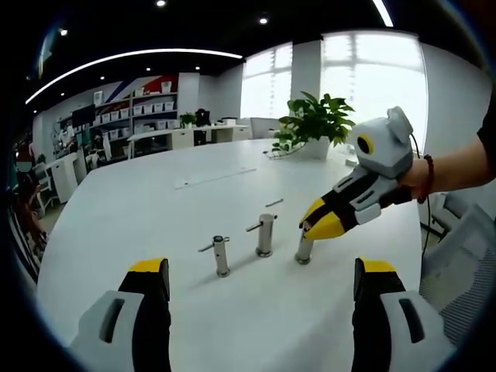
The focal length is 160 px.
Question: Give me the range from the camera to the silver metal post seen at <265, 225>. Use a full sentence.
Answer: Along the camera's viewing axis, the silver metal post seen at <265, 225> is 20.9 centimetres out.

